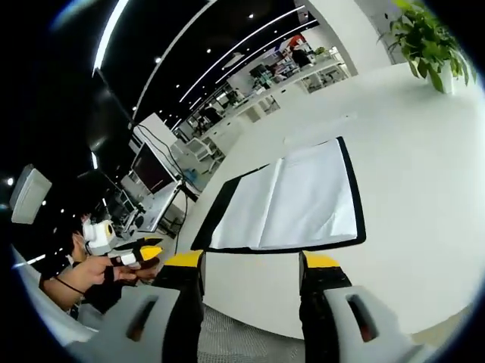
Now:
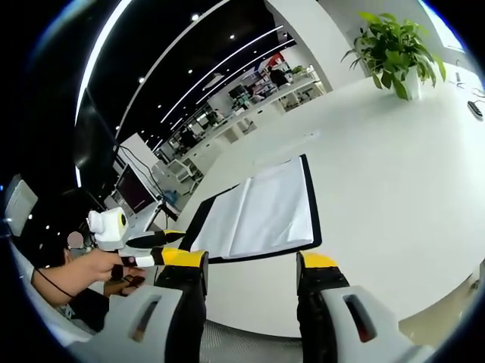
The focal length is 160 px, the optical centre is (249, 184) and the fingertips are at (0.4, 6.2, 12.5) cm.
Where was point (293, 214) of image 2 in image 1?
[336, 204]
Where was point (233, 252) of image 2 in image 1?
[264, 243]
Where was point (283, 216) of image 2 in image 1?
[323, 205]
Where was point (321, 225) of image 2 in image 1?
[365, 219]
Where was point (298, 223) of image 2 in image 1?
[342, 215]
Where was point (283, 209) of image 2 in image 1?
[324, 197]
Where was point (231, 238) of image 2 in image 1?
[261, 227]
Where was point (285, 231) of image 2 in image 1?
[328, 224]
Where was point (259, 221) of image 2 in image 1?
[295, 209]
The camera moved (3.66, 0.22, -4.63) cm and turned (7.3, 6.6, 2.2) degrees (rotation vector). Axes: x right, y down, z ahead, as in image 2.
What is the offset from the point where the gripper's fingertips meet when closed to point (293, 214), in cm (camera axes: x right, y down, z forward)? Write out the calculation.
In image 1: (336, 204)
Lens distortion: too large to triangulate
Estimated depth ≈ 31.0 cm
Right of the camera ≈ 9.0 cm
Down from the camera ≈ 5.9 cm
From the fingertips = (right, down, depth) − fingertips = (9.0, 5.9, 31.0) − (0.4, 6.2, 12.5) = (8.6, -0.3, 18.5) cm
Would the fingertips close on that exact spot? no
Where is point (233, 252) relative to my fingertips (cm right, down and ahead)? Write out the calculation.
In image 1: (264, 243)
Lens distortion: too large to triangulate
Estimated depth ≈ 33.3 cm
Right of the camera ≈ -3.4 cm
Down from the camera ≈ 15.0 cm
From the fingertips = (right, down, depth) − fingertips = (-3.4, 15.0, 33.3) − (0.4, 6.2, 12.5) = (-3.8, 8.8, 20.8) cm
Would the fingertips close on that exact spot? no
